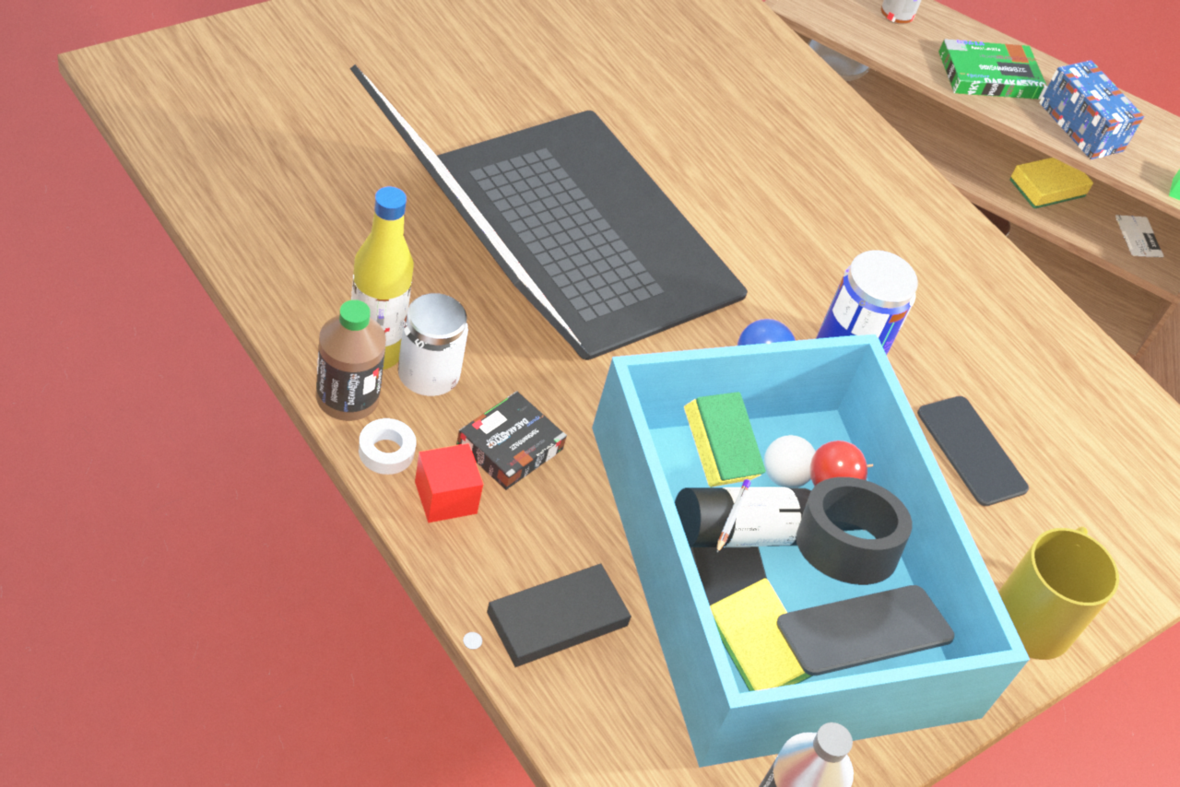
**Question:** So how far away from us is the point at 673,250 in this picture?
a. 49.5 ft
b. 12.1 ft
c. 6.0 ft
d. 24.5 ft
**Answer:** c. 6.0 ft

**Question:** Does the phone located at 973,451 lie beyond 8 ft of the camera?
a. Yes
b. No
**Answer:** b. No

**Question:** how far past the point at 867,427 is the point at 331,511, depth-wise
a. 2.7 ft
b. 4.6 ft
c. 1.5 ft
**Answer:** a. 2.7 ft

